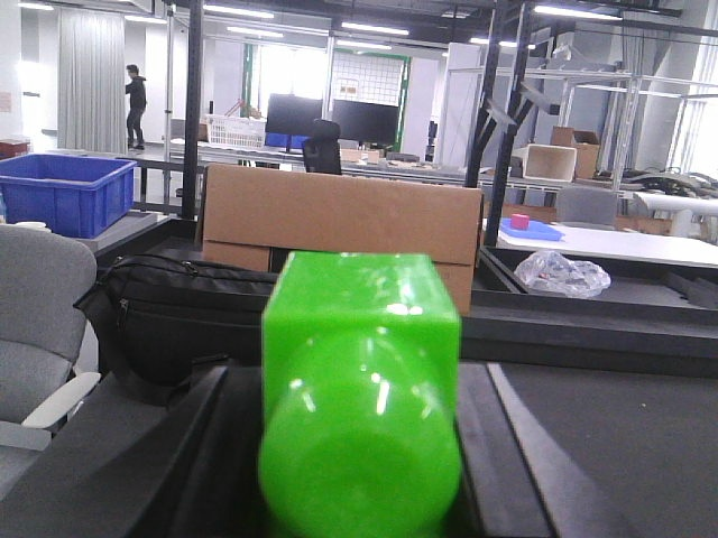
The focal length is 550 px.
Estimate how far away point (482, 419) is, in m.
0.087
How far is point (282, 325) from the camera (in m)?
0.085
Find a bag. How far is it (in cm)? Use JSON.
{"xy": [157, 318], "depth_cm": 73.3}
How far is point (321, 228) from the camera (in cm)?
96.0
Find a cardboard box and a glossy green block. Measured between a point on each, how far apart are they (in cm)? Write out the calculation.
Cardboard box: at (337, 214), depth ≈ 95.4 cm
Glossy green block: at (362, 371), depth ≈ 7.7 cm
Offset across the image ≈ 7.0 cm
Depth offset = 95.4 - 7.7 = 87.7 cm
Straight-line distance = √(offset across the image² + depth offset²) = √(7.0² + 87.7²) = 88.0 cm
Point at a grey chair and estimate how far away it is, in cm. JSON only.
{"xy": [35, 303], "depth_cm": 119.1}
